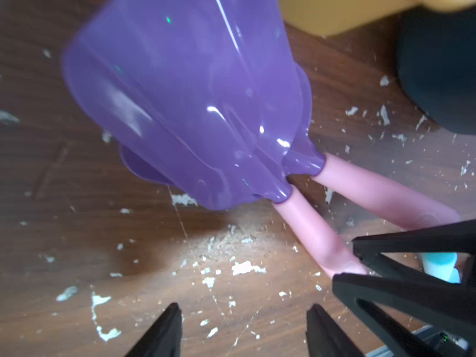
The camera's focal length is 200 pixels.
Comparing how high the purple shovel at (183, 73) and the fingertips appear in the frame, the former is higher.
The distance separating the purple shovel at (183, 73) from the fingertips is 9.6 cm.
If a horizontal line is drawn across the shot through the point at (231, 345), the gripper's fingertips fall above it.
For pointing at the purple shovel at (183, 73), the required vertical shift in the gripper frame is up.
